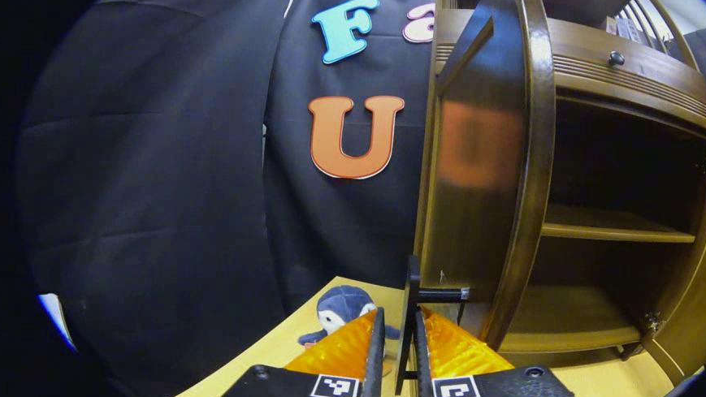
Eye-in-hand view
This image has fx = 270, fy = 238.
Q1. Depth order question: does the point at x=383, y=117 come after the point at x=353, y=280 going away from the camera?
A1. No.

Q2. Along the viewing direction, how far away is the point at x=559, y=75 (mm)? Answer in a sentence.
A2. The camera is 215 mm from the point at x=559, y=75.

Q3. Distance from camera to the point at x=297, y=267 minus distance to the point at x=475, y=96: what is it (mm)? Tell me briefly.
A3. Looks like 716 mm.

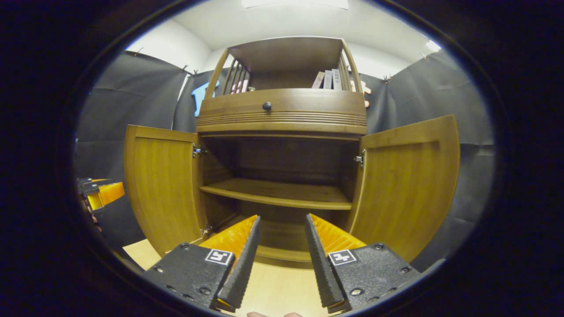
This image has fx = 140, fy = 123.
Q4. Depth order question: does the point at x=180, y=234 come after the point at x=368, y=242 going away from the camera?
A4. Yes.

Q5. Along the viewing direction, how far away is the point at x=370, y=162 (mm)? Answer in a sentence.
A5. The camera is 295 mm from the point at x=370, y=162.

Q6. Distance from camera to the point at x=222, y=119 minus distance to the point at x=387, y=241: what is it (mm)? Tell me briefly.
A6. Looks like 224 mm.

